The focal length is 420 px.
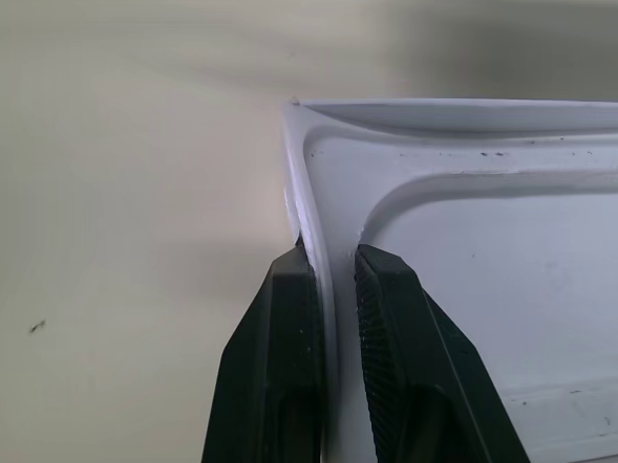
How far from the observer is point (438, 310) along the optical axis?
0.074 m

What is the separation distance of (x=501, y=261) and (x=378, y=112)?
0.175 feet

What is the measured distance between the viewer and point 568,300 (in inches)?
4.45

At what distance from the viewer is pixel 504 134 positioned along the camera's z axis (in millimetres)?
128

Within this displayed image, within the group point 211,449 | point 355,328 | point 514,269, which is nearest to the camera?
point 211,449

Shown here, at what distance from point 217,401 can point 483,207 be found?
0.093 m

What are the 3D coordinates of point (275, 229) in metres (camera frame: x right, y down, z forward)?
(-0.009, 0.000, 0.106)

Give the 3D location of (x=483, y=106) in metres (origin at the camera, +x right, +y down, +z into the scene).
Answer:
(0.050, -0.036, 0.121)

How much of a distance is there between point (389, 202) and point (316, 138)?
26mm

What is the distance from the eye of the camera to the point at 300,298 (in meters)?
0.071

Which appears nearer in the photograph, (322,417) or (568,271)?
(322,417)

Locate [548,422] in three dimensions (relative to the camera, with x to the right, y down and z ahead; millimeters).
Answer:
(53, 43, 93)

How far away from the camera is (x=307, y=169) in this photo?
0.106 m

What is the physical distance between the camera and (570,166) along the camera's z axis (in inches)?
5.05

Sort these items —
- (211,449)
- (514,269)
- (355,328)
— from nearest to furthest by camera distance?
1. (211,449)
2. (355,328)
3. (514,269)

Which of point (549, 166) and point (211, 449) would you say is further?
point (549, 166)

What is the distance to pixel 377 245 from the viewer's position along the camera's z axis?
0.354ft

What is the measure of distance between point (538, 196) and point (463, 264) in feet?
0.115

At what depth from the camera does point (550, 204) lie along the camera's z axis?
0.410ft

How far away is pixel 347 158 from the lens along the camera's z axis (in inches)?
4.39

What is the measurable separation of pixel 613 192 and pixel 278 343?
12.3 centimetres

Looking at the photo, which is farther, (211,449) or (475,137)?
(475,137)
